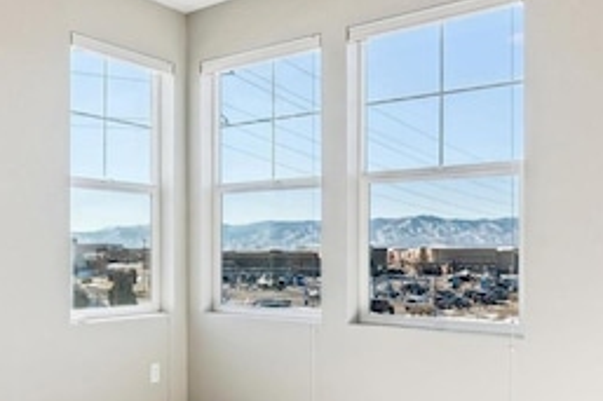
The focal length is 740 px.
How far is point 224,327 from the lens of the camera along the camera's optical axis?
4.48m

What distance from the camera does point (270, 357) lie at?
427 cm

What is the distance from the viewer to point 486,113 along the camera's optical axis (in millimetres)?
3771

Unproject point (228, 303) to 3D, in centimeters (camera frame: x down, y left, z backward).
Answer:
(66, 47, -462)

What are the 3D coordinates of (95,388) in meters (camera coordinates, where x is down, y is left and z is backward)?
(1.05, 1.15, -3.94)

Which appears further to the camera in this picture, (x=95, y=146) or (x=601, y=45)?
(x=95, y=146)

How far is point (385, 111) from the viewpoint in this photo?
4.08 m

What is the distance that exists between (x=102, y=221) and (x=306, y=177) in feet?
3.92

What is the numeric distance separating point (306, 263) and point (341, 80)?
3.38 feet

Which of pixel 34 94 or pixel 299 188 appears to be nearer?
pixel 34 94

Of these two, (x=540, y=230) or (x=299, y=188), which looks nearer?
(x=540, y=230)

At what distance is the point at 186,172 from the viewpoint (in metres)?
4.66

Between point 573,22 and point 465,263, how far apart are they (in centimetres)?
116

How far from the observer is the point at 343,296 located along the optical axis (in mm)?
4058

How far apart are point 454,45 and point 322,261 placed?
4.16 ft

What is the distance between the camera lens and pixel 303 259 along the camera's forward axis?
4316 millimetres

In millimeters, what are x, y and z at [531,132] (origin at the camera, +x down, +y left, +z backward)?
(-289, -980, -3571)

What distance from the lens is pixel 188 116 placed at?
469cm

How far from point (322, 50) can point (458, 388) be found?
1896 mm

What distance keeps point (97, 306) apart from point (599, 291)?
250 centimetres

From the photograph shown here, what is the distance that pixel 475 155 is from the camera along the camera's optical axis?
3786 millimetres
